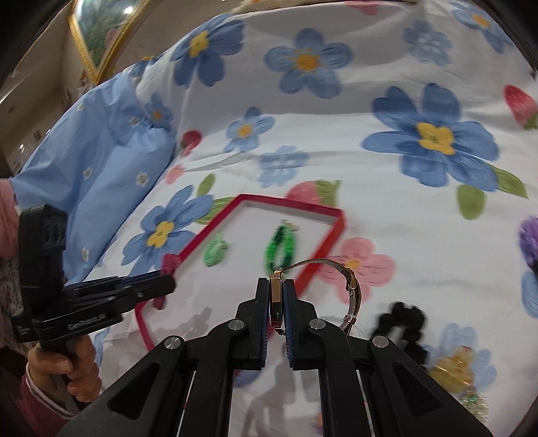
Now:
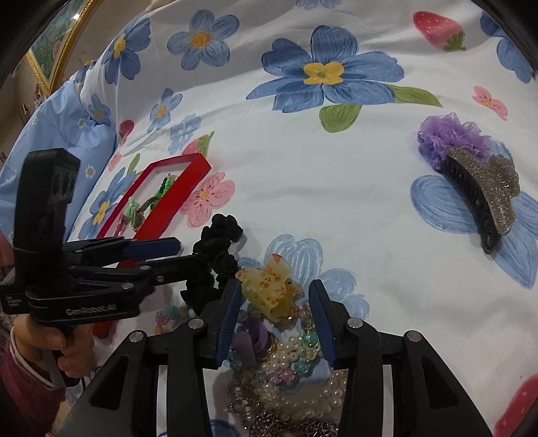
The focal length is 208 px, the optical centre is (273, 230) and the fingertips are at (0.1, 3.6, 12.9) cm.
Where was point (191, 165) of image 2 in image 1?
[336, 226]
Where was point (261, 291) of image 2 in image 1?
[459, 376]
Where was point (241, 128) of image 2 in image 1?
[374, 187]
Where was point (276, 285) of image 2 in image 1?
[466, 370]
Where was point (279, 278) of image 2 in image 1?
[465, 364]
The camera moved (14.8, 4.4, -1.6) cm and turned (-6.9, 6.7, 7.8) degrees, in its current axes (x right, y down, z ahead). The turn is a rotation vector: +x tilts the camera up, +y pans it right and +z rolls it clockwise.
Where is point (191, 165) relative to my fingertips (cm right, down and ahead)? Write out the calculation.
Same point in image 1: (336, 226)
Lens distortion: too large to triangulate
Depth ~ 25.0 cm
Right of the camera ~ -10.9 cm
Down from the camera ~ -8.6 cm
From the fingertips = (right, down, depth) - fingertips = (-10.9, -8.6, 25.0) - (0.1, 3.6, 12.9) = (-11.0, -12.2, 12.1) cm
Between the fingers? no
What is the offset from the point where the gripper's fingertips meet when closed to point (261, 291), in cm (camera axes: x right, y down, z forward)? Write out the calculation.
Same point in image 1: (459, 376)
Lens distortion: too large to triangulate
Depth ~ 11.6 cm
Right of the camera = (x - centre x) * depth / focal length = (261 - 273) * 11.6 / 208 = -0.7 cm
Down from the camera = (y - centre y) * depth / focal length = (291 - 230) * 11.6 / 208 = 3.4 cm
From the fingertips = (right, down, depth) - fingertips = (-0.7, 3.4, 11.6) - (0.1, 3.6, 12.9) = (-0.8, -0.2, -1.3) cm
Between the fingers? yes
